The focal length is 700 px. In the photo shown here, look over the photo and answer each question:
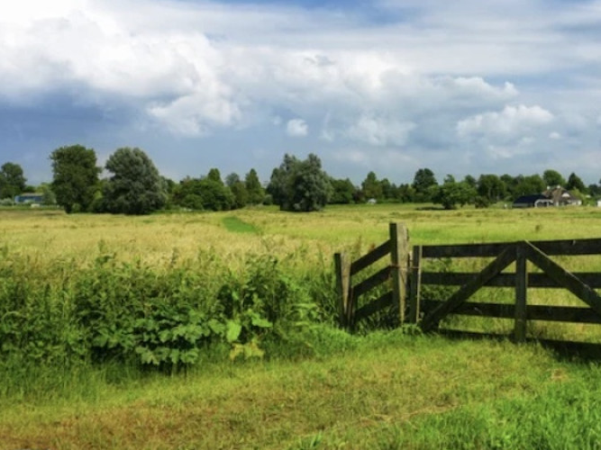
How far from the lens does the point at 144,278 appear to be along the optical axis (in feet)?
30.1

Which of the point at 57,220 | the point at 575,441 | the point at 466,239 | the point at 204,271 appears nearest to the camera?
the point at 575,441

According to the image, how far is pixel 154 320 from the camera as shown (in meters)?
8.62

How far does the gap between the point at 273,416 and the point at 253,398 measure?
24.3 inches

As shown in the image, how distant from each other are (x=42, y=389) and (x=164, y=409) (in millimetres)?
1795

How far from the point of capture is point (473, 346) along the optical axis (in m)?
8.26

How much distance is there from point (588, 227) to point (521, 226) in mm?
4602

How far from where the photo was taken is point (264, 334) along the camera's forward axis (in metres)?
9.30

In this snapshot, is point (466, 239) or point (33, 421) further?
point (466, 239)

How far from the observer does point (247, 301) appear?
31.7ft

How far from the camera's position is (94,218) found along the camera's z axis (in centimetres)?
8223

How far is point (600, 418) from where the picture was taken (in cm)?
514

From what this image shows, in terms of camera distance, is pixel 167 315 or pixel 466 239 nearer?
pixel 167 315

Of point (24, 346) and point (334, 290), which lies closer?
point (24, 346)

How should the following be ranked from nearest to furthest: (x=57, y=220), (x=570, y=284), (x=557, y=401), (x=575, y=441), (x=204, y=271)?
(x=575, y=441) → (x=557, y=401) → (x=570, y=284) → (x=204, y=271) → (x=57, y=220)

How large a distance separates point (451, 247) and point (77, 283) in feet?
16.2

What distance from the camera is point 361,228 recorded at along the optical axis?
45356 mm

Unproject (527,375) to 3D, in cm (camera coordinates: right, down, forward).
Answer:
(229, 153, 684)

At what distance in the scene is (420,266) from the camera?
10.0 m

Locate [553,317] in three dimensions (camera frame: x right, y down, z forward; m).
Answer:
(2.97, 1.09, 7.92)

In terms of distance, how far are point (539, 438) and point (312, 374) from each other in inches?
122

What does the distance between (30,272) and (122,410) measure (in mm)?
3332

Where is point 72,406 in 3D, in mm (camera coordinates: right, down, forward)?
(-2180, 1757, 7088)
